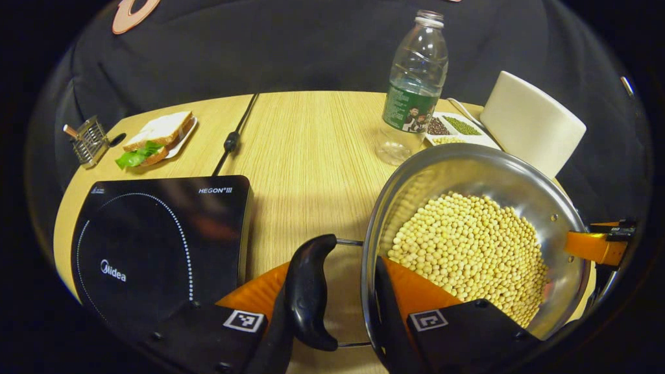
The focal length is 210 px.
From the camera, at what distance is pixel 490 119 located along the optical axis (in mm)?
332

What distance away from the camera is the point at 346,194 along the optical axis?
0.234 m

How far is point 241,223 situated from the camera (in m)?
0.148

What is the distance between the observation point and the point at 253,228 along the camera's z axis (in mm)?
197

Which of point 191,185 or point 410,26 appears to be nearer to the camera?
point 191,185

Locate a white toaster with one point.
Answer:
[532, 121]

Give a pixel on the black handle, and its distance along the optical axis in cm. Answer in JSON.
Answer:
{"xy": [309, 293], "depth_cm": 9.6}

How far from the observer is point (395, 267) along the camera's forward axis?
0.412ft

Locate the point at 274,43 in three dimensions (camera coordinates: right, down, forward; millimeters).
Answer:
(-131, -356, 343)

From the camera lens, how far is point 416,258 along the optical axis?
0.168m

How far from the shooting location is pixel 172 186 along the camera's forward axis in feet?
0.533

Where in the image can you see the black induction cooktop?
(159, 241)

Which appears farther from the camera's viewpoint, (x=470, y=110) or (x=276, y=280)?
(x=470, y=110)

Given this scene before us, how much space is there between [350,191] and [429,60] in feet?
0.622

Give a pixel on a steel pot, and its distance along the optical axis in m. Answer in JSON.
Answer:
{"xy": [471, 157], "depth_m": 0.180}

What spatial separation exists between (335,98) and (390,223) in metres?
0.351

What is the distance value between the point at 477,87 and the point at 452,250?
0.509m

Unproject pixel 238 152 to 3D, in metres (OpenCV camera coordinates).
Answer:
(-0.136, -0.054, 0.274)

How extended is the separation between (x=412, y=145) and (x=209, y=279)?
268 millimetres

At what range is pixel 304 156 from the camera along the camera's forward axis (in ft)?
0.899

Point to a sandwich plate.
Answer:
(156, 137)

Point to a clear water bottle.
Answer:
[416, 86]

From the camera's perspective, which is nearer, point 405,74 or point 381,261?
point 381,261
